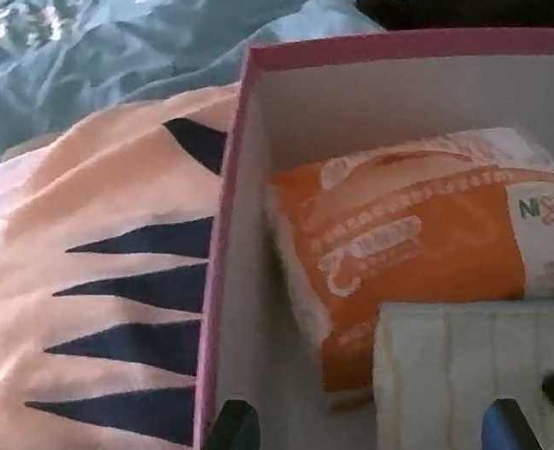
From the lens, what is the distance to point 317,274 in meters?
0.189

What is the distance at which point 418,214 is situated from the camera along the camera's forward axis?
0.622 ft

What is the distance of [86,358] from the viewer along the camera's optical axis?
0.265 meters

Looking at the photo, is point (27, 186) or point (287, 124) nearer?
point (287, 124)

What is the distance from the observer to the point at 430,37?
8.99 inches

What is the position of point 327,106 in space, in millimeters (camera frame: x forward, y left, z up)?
(254, -23, 58)

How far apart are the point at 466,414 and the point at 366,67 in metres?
0.160

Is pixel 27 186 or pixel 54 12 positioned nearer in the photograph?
pixel 27 186

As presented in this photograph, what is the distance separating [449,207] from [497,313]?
45 mm

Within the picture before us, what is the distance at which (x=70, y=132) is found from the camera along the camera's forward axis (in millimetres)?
430

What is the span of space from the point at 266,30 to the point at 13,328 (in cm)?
53.4

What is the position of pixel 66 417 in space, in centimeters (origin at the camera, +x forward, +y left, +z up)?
(24.1, 11.0, -9.3)

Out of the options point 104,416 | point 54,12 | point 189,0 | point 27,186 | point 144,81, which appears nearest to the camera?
point 104,416

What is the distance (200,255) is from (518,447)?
235 mm

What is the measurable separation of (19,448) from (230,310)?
0.165m

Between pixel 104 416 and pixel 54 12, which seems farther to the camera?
pixel 54 12

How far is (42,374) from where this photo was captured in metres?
0.262

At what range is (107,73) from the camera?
694mm

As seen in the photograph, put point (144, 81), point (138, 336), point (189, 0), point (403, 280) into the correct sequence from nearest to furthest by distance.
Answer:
point (403, 280)
point (138, 336)
point (144, 81)
point (189, 0)

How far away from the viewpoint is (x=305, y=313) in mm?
191

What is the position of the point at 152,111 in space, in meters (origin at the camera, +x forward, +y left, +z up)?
(0.429, 0.105, 0.095)

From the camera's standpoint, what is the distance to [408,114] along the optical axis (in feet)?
0.836

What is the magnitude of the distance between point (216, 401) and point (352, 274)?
0.074 m
